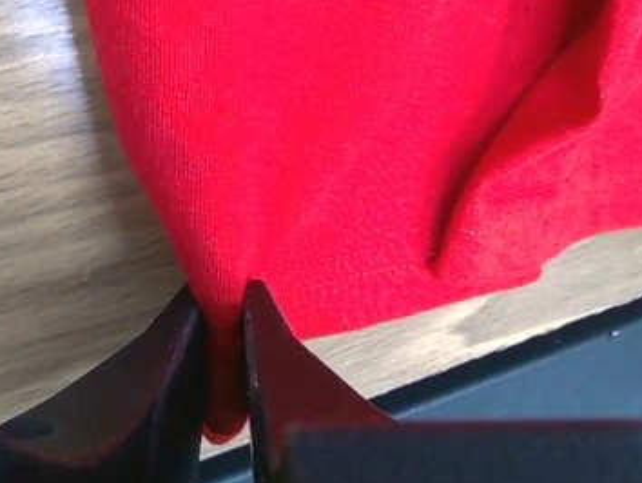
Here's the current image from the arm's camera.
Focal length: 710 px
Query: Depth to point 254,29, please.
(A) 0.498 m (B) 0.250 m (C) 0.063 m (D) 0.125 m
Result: (D) 0.125 m
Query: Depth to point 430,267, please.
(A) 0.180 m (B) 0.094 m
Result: (A) 0.180 m
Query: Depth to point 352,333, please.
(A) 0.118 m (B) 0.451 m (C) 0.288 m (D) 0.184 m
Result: (D) 0.184 m
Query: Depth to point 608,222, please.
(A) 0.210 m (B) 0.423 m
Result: (A) 0.210 m
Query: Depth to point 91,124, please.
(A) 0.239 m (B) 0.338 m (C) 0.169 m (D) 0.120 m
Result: (D) 0.120 m
